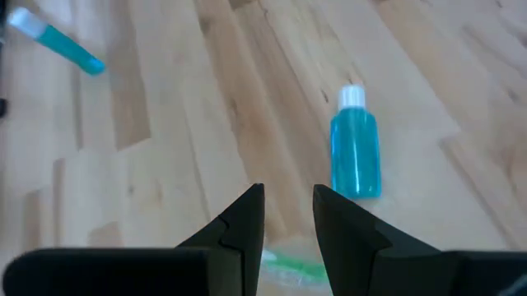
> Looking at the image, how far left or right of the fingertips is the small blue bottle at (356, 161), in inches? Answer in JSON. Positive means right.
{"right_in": 2.3}
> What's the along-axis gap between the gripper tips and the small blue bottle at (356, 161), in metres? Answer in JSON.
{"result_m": 0.090}
